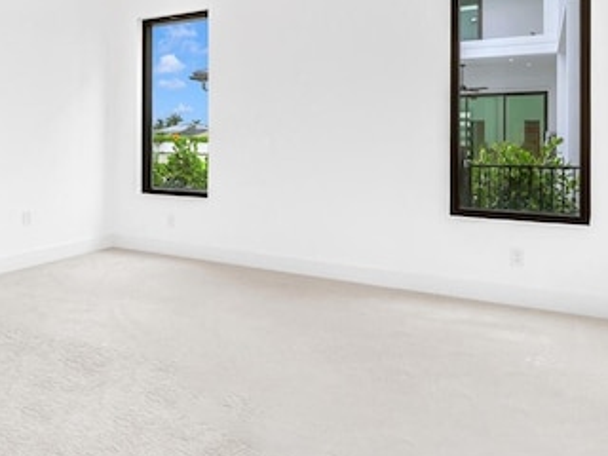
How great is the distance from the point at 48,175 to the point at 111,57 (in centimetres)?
135

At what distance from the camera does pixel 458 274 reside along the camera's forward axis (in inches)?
155

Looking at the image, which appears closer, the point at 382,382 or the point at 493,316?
the point at 382,382

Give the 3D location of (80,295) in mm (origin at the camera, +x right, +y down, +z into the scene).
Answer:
(-1518, 448, 3787)

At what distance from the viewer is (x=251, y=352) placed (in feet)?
9.40

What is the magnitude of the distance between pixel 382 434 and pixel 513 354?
1133 millimetres

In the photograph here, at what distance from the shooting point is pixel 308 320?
3.40 metres

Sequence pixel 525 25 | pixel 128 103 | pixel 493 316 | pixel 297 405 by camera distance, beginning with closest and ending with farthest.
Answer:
1. pixel 297 405
2. pixel 493 316
3. pixel 128 103
4. pixel 525 25

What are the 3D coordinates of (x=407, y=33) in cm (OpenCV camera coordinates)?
(71, -137, 390)

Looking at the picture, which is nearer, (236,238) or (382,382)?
(382,382)

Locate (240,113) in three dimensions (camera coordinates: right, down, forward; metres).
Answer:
(-0.54, -0.97, 4.64)

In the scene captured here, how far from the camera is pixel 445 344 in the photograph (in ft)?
10.0

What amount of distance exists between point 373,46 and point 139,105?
7.78 feet

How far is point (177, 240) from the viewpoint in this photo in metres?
5.07

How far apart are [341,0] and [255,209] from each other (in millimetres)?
1779

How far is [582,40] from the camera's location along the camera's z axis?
345 cm

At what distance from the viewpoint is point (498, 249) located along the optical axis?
3.82 m

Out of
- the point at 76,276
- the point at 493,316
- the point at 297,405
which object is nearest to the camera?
the point at 297,405

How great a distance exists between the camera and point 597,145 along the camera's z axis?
11.4ft

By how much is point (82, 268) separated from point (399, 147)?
2.68m

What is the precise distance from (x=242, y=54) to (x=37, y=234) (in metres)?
2.29

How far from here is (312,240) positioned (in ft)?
14.6

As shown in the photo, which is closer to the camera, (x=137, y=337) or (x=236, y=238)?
(x=137, y=337)
